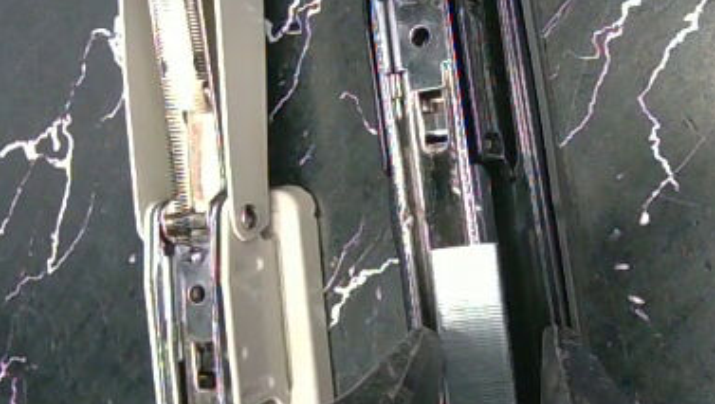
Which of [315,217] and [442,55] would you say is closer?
[442,55]

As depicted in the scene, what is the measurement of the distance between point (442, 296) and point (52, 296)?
12.5 centimetres

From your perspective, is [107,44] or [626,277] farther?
[107,44]

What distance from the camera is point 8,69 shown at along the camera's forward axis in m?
0.24

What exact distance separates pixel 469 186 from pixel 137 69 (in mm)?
79

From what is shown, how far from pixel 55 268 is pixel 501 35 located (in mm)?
137

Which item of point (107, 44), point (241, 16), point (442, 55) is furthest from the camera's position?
point (107, 44)

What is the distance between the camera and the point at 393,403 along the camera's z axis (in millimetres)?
106

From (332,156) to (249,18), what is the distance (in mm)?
36

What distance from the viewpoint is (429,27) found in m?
0.16

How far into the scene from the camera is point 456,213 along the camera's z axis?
0.16 metres

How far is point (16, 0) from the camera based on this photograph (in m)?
0.24

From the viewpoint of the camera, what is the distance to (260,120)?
192 mm

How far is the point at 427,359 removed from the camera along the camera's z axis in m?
0.14

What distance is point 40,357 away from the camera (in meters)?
0.24

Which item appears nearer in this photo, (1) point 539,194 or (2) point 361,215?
(1) point 539,194

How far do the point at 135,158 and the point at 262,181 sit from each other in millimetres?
26

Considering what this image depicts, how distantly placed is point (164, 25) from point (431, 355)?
0.10 m

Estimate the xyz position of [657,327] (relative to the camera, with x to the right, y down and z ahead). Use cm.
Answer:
(6.4, 2.7, 16.8)

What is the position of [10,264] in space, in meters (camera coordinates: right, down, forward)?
(-0.091, 0.017, 0.244)

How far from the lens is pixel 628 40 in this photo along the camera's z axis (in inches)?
6.64

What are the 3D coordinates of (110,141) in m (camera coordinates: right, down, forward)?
(-0.061, -0.015, 0.228)

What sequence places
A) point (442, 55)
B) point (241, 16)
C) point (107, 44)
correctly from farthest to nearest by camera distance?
point (107, 44) > point (241, 16) > point (442, 55)
